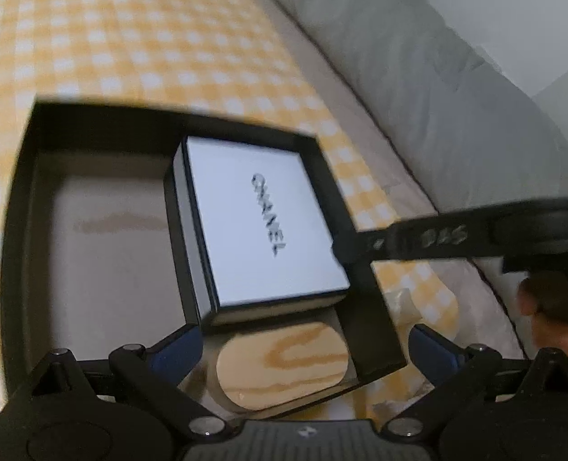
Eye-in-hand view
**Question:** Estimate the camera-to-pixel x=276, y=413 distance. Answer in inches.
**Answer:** 6.0 inches

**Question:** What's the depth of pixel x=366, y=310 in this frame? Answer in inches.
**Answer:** 8.2 inches

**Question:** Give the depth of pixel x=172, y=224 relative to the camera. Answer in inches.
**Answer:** 8.1 inches

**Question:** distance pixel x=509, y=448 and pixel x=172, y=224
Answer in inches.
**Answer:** 8.0 inches

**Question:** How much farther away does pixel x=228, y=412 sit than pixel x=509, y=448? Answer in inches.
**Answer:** 4.7 inches

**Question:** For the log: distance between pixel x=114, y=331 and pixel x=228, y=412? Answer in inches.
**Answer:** 3.0 inches

